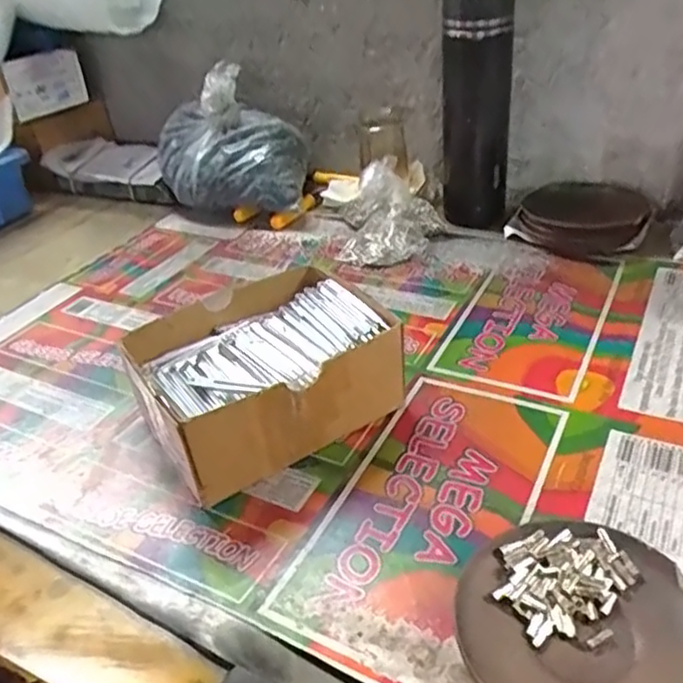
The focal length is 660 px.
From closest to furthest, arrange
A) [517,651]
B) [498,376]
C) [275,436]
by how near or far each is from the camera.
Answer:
[517,651], [275,436], [498,376]

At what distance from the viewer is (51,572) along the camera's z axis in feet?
1.216

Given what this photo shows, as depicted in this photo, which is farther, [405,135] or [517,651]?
[405,135]

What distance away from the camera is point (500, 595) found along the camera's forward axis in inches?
12.87

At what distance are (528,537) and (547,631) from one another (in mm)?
49

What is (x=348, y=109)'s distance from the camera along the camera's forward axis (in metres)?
0.758

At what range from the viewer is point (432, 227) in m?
0.657

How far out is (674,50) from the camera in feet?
1.959

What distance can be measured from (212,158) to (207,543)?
0.456m

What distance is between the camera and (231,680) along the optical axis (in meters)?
0.305

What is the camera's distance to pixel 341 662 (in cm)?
31.4

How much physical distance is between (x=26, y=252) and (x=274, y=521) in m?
0.465

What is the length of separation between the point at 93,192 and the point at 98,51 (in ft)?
0.543

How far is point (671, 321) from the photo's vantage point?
1.703 ft

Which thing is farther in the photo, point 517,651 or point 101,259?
point 101,259

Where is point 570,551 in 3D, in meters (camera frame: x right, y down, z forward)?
(0.118, 0.108, 0.340)

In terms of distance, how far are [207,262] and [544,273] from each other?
0.327 metres

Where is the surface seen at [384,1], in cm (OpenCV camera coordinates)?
(4.5, -35.1, 68.1)

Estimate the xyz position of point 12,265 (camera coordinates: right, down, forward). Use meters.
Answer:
(-0.335, -0.078, 0.671)

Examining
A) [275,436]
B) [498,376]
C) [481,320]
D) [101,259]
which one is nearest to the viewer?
[275,436]

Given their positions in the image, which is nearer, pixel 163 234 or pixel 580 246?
pixel 580 246

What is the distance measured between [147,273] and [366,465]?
0.348 m

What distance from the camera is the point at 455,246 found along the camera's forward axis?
2.137 ft
